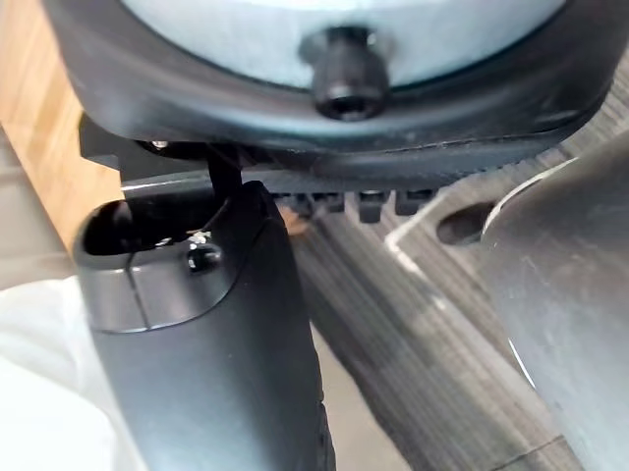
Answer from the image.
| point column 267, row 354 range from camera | 0.062 meters |
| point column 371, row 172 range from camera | 0.070 meters |
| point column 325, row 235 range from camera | 0.692 meters |
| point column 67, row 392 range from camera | 0.264 meters |
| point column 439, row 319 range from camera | 0.623 meters |
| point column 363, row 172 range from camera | 0.070 meters |
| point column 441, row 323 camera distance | 0.622 meters |
